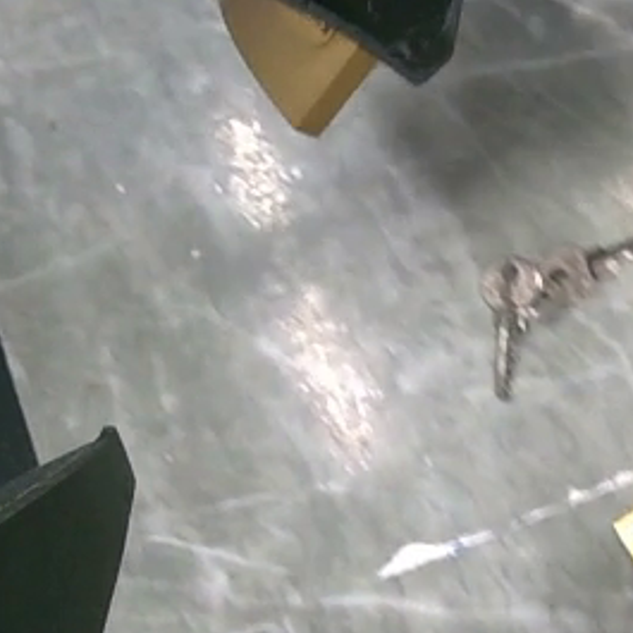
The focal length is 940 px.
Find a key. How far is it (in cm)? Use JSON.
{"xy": [509, 285], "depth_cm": 29.9}
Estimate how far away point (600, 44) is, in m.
0.301
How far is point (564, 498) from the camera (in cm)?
29.0
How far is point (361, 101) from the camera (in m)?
0.316
